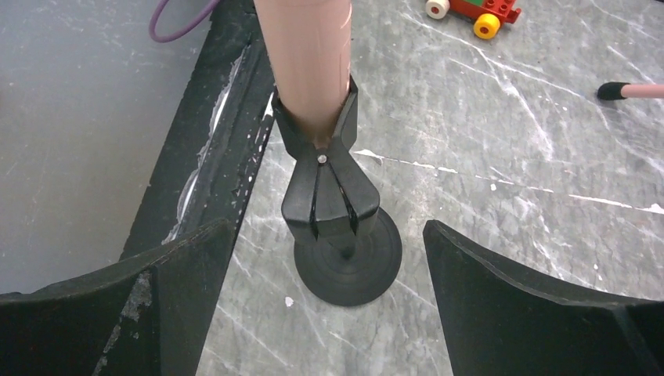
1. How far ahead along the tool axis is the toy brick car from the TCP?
32.4 cm
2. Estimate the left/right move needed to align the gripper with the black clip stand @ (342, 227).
0.8 cm right
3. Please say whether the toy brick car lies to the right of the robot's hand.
yes
